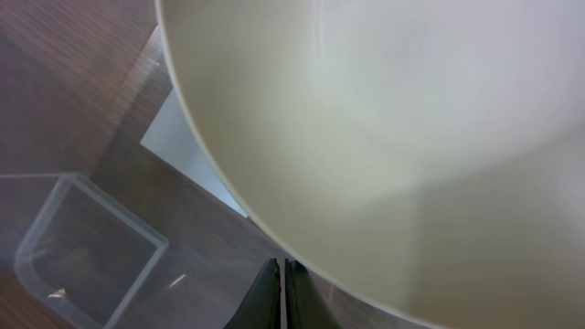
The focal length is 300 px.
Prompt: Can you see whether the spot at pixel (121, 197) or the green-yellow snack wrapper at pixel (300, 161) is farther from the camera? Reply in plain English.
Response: No green-yellow snack wrapper in view, so I can't say.

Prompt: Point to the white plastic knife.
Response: The camera can't see the white plastic knife from here.

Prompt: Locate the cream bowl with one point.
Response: (411, 137)

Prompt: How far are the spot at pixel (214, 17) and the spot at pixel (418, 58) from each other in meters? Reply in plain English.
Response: Roughly 0.092 metres in a straight line.

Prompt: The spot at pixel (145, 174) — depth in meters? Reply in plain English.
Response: Estimated at 0.166 metres.

